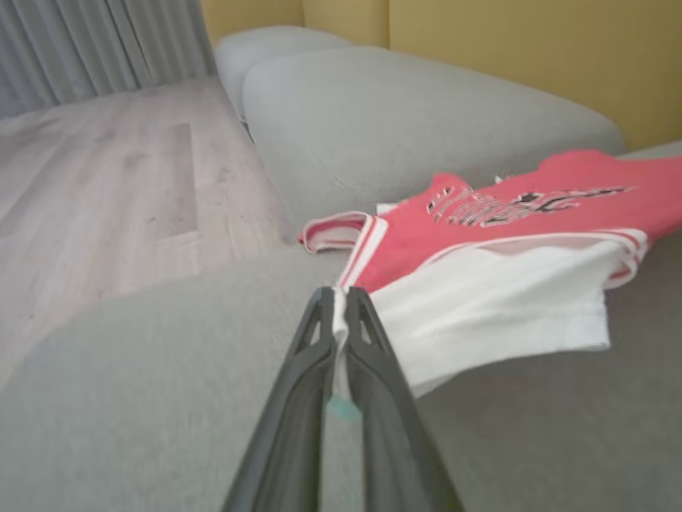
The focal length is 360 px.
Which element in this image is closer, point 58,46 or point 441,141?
point 441,141

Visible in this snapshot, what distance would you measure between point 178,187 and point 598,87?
1.281 metres

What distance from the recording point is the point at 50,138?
206.8 cm

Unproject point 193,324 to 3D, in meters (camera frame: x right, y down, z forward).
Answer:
(-0.118, 0.055, 0.281)

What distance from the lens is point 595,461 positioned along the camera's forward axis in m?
0.166

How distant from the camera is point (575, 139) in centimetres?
58.7

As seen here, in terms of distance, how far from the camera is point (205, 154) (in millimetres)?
1578

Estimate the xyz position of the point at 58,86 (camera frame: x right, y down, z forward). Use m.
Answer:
(-2.181, -1.317, 2.716)

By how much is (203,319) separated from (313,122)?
534 millimetres

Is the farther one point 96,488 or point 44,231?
point 44,231

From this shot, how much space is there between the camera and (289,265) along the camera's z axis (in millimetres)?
332

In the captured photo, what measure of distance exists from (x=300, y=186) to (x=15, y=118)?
10.336 ft

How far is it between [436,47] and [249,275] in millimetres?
1121

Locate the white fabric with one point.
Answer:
(493,309)

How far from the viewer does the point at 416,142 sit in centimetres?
56.6

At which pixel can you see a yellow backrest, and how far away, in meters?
[566, 52], 0.732 meters

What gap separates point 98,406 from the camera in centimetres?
23.2

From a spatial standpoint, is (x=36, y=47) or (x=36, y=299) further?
(x=36, y=47)

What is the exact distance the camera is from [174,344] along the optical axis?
266mm
